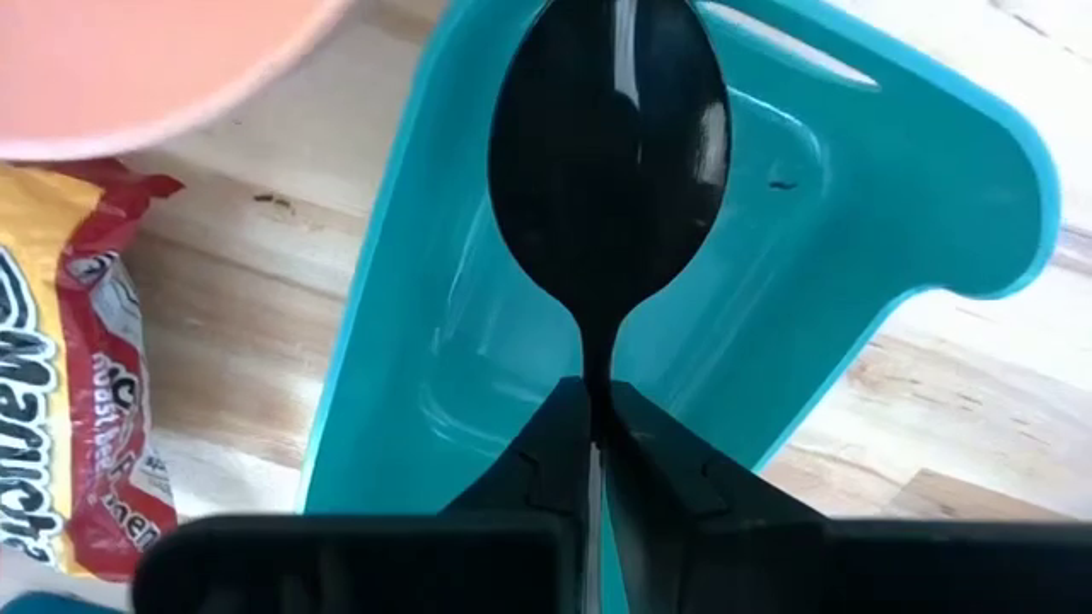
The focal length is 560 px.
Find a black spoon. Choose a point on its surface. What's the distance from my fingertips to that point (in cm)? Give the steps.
Where the fingertips would meet: at (600, 403), depth ≈ 10.9 cm
Black spoon: at (611, 121), depth ≈ 9.1 cm
Forward = object depth − fingertip depth = 9.1 − 10.9 = -1.8 cm
Right of the fingertips ≈ 0.0 cm
Down from the fingertips ≈ -4.9 cm
Distance = √(forward² + right² + down²) = √((-1.8)² + 0.0² + (-4.9)²) = 5.2 cm
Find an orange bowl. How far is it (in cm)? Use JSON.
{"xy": [123, 69], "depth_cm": 8.0}
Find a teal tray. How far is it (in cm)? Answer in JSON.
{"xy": [893, 203], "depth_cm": 11.6}
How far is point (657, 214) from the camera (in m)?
0.095
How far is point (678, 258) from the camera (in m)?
0.097
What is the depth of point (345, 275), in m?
0.165
